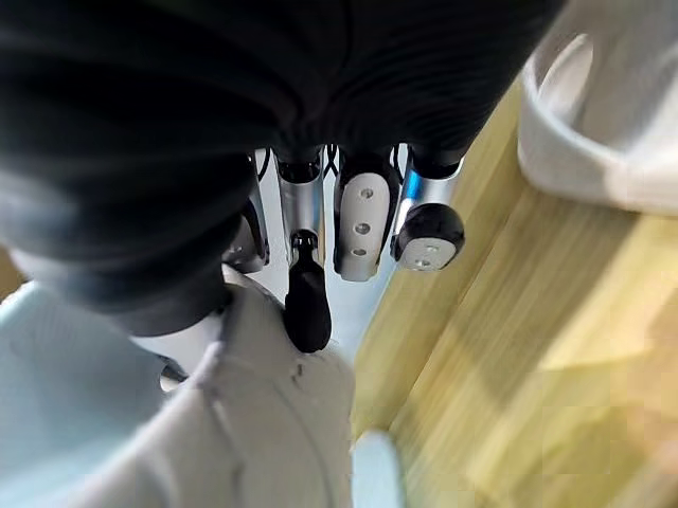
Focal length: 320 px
which is nearer, the spot at pixel <123, 305> or the spot at pixel <644, 66>
Format: JSON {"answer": "spot at pixel <123, 305>"}
which is nearer, the spot at pixel <619, 434> or the spot at pixel <555, 72>
Format: JSON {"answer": "spot at pixel <619, 434>"}
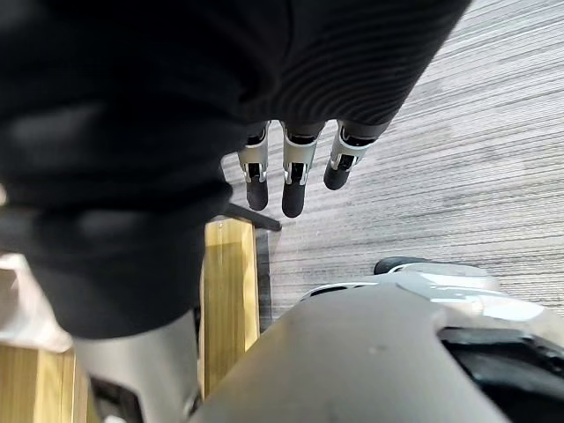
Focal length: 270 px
which is nearer, the spot at pixel <314, 256> or the spot at pixel <538, 352>
Format: JSON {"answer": "spot at pixel <538, 352>"}
which is nearer, the spot at pixel <293, 250> or the spot at pixel <177, 312>
Format: JSON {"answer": "spot at pixel <177, 312>"}
